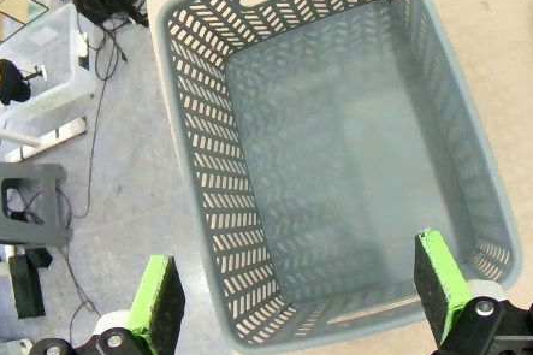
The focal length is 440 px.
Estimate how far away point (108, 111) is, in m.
1.586
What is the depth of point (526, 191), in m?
0.380
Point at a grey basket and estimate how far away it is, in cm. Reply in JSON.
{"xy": [331, 140], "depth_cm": 43.2}
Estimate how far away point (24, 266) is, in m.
1.522
